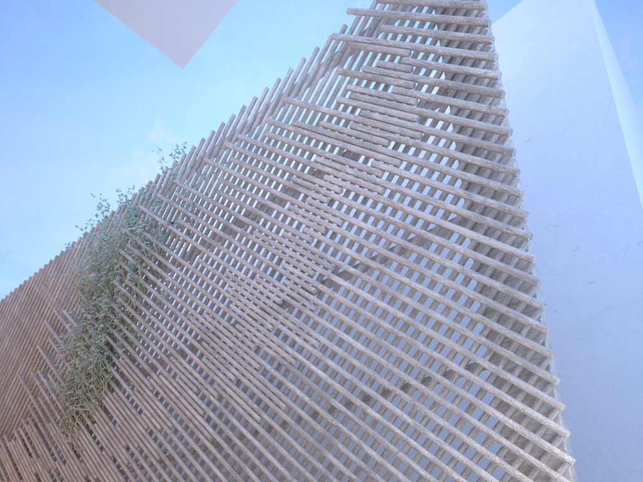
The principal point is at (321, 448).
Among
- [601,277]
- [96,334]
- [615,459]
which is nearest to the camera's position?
[615,459]

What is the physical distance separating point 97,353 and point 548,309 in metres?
3.32

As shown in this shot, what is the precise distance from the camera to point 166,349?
12.6 ft

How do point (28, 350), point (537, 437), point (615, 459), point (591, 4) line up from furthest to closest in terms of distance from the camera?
1. point (28, 350)
2. point (591, 4)
3. point (615, 459)
4. point (537, 437)

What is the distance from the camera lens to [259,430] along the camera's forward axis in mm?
3013

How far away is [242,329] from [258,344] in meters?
0.19

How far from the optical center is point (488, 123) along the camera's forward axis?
2.45 metres

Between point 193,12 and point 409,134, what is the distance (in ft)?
4.85

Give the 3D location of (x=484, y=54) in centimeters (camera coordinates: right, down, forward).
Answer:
(80, -193, 253)

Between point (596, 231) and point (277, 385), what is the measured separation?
6.83 ft

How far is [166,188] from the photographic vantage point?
4.21m

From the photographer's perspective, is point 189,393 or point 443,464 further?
point 189,393

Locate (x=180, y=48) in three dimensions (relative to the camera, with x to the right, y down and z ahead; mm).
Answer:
(-858, -2439, 3143)

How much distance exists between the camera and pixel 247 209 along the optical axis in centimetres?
346

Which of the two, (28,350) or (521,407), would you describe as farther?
(28,350)

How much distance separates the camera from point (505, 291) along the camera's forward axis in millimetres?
2258

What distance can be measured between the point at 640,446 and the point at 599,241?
4.07 feet

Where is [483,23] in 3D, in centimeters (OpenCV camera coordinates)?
(81, -211, 257)

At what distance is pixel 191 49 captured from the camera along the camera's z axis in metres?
3.16

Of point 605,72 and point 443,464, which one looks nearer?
point 443,464

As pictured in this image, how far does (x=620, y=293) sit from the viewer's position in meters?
2.90

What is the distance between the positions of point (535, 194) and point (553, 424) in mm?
2069

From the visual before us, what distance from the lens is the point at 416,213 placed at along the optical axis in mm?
2608
